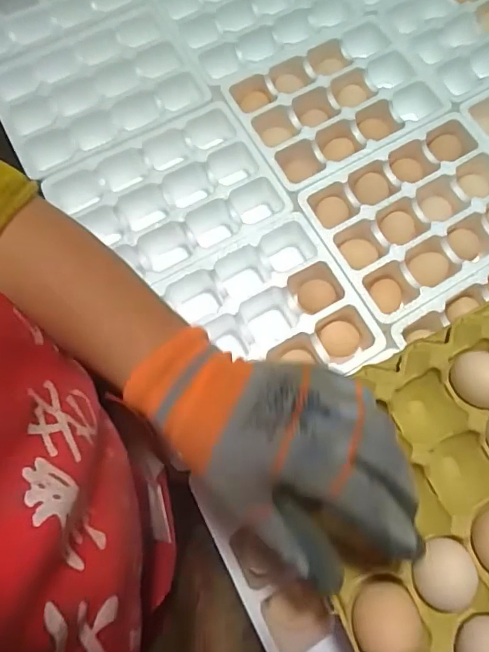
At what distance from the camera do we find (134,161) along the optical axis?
575 millimetres

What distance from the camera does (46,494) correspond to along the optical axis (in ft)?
0.849

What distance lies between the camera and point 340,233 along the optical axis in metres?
0.518

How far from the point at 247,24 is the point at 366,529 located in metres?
0.611

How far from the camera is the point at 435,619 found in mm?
328

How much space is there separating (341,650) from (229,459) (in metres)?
0.286

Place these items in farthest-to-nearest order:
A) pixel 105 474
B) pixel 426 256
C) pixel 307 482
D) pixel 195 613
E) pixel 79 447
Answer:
pixel 195 613
pixel 426 256
pixel 105 474
pixel 79 447
pixel 307 482

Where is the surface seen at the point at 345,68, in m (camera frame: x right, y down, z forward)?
(0.130, -0.335, 0.557)

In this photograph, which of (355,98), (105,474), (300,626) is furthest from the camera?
(355,98)

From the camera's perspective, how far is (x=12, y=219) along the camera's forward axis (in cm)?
29.5

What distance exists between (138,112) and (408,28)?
0.374 m

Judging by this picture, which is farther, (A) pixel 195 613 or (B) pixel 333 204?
(A) pixel 195 613

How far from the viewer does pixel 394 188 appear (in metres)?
0.542

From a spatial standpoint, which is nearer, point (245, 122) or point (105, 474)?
point (105, 474)

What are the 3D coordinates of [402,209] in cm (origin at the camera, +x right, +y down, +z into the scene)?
(19.0, -14.2, 52.9)

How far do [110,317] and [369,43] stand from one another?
519 mm

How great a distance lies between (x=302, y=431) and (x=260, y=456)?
0.025 metres

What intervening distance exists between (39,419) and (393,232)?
42.8cm

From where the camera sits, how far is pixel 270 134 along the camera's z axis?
1.898ft

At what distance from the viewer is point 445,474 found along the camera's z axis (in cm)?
37.5

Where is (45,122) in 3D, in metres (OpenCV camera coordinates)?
(-0.239, -0.252, 0.577)

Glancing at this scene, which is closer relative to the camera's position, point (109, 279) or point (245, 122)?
point (109, 279)

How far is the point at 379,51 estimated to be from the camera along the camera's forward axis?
560 millimetres
